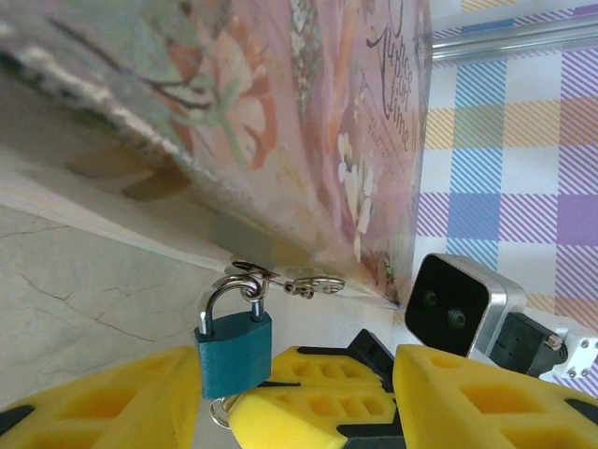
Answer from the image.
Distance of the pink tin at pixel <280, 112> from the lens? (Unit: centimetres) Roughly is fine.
6
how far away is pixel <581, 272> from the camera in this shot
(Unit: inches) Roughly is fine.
24
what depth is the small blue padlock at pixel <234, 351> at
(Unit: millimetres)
113
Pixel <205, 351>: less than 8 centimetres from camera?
no
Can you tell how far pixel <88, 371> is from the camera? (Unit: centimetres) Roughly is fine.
13
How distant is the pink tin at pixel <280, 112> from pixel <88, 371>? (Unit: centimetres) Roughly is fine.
12
